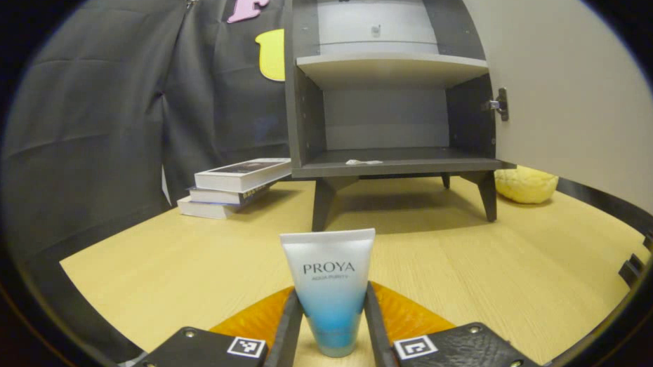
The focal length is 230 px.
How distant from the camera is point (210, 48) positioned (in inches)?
31.30

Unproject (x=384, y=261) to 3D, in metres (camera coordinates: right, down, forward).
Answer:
(0.083, 0.128, 0.298)

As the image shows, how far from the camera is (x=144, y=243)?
36.3 cm

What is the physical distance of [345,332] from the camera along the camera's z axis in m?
0.12

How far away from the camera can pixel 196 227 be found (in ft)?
1.56

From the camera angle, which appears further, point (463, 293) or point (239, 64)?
point (239, 64)

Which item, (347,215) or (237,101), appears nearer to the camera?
(347,215)

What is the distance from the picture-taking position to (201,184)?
0.52m

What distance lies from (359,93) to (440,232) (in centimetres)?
45.2

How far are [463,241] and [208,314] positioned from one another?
39.1cm

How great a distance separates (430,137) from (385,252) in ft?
1.41

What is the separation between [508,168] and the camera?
286 millimetres

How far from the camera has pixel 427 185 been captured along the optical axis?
645 mm

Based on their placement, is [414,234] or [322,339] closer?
[322,339]

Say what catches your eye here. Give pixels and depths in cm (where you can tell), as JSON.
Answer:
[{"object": "tube", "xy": [329, 287], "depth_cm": 11.8}, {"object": "yellow sponge", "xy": [525, 184]}, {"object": "worktop", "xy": [516, 266]}, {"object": "cabinet door", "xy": [558, 76]}]

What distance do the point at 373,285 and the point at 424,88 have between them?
574 mm

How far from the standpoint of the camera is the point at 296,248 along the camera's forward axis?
0.12 meters

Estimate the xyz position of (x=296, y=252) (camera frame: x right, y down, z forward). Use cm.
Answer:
(-1.7, 4.4, 11.9)
